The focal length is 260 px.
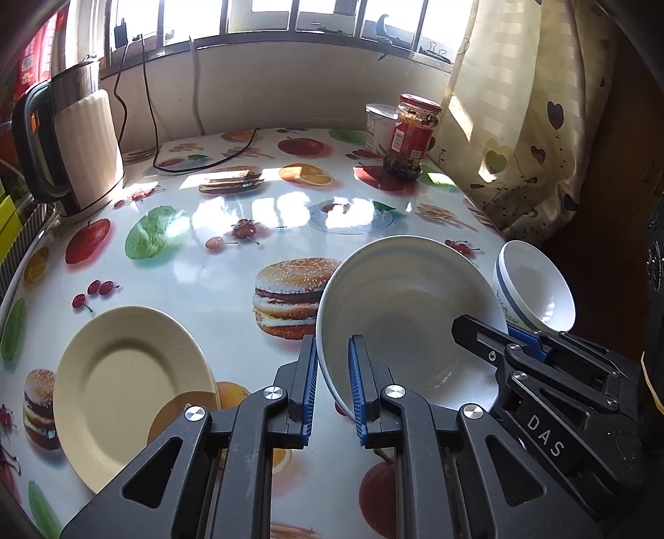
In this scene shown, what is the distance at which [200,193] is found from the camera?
0.290m

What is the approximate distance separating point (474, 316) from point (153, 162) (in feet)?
1.681

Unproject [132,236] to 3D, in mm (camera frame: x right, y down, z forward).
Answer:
(-231, -49, 230)

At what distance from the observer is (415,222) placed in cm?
30.5

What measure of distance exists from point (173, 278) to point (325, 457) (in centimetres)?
19.8

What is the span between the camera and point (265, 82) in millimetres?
398

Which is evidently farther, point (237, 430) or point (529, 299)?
point (529, 299)

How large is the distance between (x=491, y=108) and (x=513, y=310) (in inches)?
17.35

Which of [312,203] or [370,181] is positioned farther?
[370,181]

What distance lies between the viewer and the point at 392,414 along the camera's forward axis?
7.2 cm

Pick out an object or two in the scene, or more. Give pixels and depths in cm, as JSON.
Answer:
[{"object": "big bowl", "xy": [409, 315], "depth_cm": 15.2}]

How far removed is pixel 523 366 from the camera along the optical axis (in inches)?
3.32

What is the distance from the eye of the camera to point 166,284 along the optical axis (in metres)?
0.202

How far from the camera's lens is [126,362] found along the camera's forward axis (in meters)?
0.131

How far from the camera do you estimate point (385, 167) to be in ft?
1.238

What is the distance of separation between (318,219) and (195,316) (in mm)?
168

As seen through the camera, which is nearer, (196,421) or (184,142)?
(196,421)

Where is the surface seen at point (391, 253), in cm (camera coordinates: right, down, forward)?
(3.5, -1.4, 14.2)
